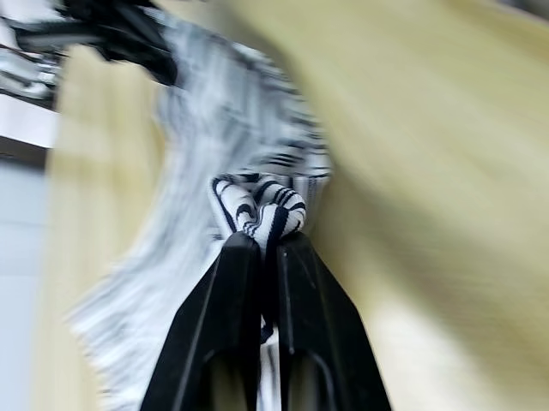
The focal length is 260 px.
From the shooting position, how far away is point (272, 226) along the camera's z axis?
79 millimetres

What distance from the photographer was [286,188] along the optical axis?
9.6 centimetres

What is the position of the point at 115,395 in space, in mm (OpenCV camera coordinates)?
(-135, 147, 216)

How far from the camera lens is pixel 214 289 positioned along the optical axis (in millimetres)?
61

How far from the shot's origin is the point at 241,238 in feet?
0.248

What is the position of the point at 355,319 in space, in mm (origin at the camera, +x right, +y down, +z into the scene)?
(17, 22, 57)

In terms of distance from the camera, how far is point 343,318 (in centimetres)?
5.7

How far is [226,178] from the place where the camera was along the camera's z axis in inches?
4.37

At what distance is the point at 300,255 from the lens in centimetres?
6.9

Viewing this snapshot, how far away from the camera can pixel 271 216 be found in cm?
8.2

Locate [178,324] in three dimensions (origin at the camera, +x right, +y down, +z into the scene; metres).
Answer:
(-0.021, 0.023, 0.056)

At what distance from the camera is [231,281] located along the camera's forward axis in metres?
0.062
